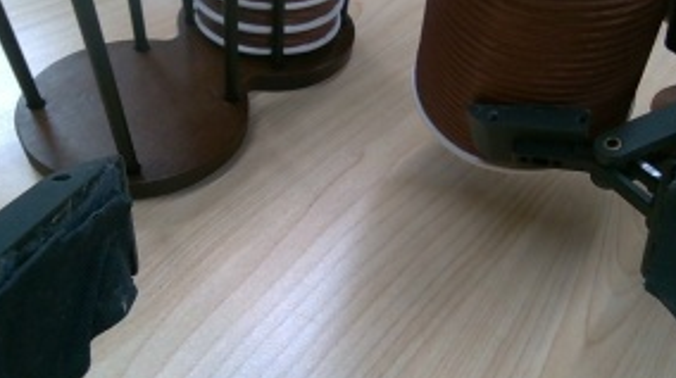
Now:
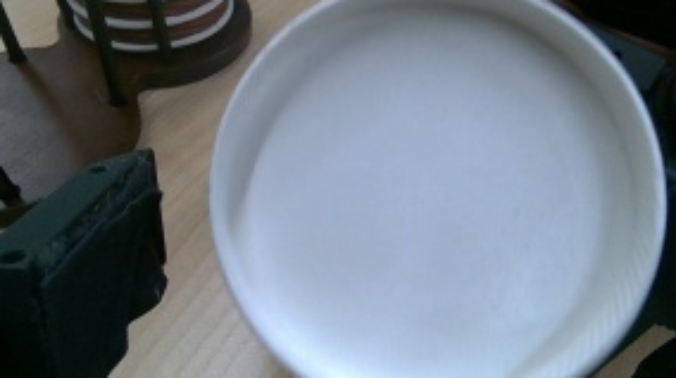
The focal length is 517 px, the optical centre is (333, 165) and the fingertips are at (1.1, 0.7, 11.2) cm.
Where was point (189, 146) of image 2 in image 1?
[292, 147]
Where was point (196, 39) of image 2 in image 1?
[305, 49]
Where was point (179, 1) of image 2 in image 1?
[299, 12]
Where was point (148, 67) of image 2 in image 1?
[259, 70]
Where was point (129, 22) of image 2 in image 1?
[252, 26]
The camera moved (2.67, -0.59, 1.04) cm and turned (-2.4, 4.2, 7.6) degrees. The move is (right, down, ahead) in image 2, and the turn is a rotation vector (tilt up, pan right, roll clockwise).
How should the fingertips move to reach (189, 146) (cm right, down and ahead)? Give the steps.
Match in image 1: (292, 147)
Lens distortion: small
Corrected for the turn = (292, 147) rotated by (2.4, -4.2, -7.6) degrees = (250, 133)
Disparity in x = 250 - 189 = 61 px
Pixels from centre = 250 - 333 = -83 px
Depth = (focal length · move right - pixels from centre · move ahead) / disparity = (517 · 2.67 - (-83) · 1.04) / 61 = (1380.39 - (-86.32)) / 61 = 1466.71 / 61 = 24.0 cm
Right of the camera = (x - centre x) · depth / focal length = (189 - 333) · 24.0 / 517 = -6.7 cm
Down from the camera = (y - centre y) · depth / focal length = (146 - 165) · 24.0 / 517 = -0.9 cm
Offset = (right, down, depth) - fingertips = (-6.7, -0.9, 24.0) - (1.1, 0.7, 11.2) = (-7.8, -1.6, 12.8) cm
Would closing now pinch that exact spot? no
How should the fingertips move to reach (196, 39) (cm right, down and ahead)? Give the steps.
Match in image 1: (305, 49)
Lens distortion: small
Corrected for the turn = (305, 49) rotated by (2.4, -4.2, -7.6) degrees = (250, 32)
Disparity in x = 250 - 196 = 54 px
Pixels from centre = 250 - 333 = -83 px
Depth = (focal length · move right - pixels from centre · move ahead) / disparity = (517 · 2.67 - (-83) · 1.04) / 54 = (1380.39 - (-86.32)) / 54 = 1466.71 / 54 = 27.2 cm
Right of the camera = (x - centre x) · depth / focal length = (196 - 333) · 27.2 / 517 = -7.2 cm
Down from the camera = (y - centre y) · depth / focal length = (39 - 165) · 27.2 / 517 = -6.6 cm
Offset = (right, down, depth) - fingertips = (-7.2, -6.6, 27.2) - (1.1, 0.7, 11.2) = (-8.3, -7.3, 16.0) cm
Would closing now pinch that exact spot? no
